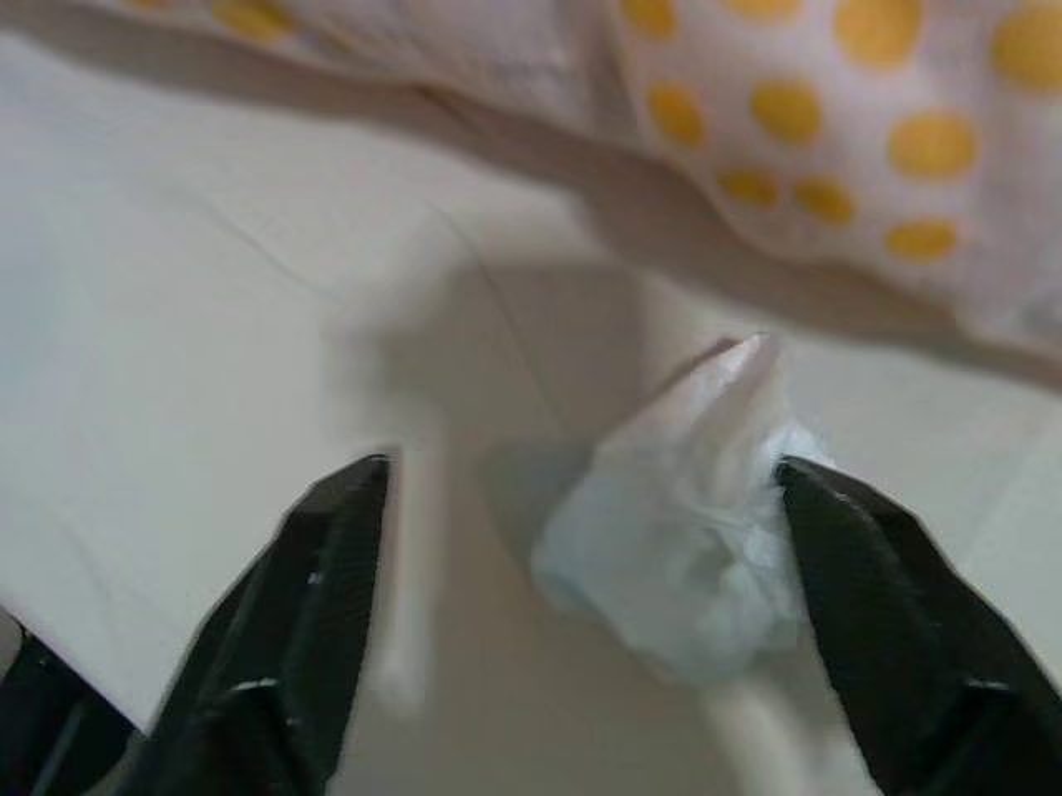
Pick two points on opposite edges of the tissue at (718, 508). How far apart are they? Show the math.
Actual size ≈ 4.7 cm
Opposite edges: (624, 645), (789, 406)
Apparent size = √((789 - 624)² + (645 - 406)²) = 290 px
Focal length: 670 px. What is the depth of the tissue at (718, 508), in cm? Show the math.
Distance = focal length × actual size / apparent size = 670 × 4.7 / 290 = 10.9 cm
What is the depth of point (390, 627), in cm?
11.7
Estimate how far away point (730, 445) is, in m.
0.105
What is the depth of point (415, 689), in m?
0.113
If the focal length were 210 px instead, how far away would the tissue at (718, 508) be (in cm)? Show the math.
Distance = focal length × actual size / apparent size = 210 × 4.7 / 290 = 3.4 cm
